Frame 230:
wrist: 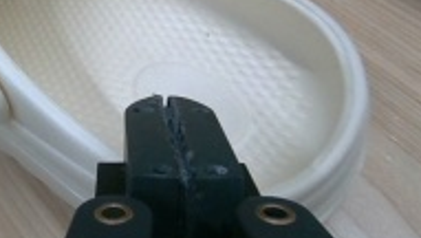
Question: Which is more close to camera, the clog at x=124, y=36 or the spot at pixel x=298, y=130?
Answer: The spot at pixel x=298, y=130

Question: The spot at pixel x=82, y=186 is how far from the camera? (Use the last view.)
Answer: Approximately 5.2 in

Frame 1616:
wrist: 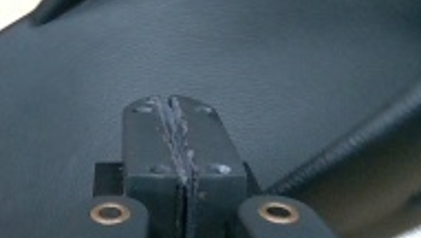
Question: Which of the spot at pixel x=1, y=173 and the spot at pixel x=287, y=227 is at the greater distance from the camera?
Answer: The spot at pixel x=1, y=173

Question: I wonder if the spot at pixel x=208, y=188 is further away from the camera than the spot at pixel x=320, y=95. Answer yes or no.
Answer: No

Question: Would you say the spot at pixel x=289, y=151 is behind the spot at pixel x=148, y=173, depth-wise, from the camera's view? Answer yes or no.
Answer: Yes

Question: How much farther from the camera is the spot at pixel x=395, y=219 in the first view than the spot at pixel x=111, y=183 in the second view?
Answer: 3.1 in

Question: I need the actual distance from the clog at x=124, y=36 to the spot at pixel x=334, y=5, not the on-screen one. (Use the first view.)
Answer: Approximately 3.4 in

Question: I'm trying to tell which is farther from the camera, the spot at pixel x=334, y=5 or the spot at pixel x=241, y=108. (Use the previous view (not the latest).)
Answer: The spot at pixel x=334, y=5

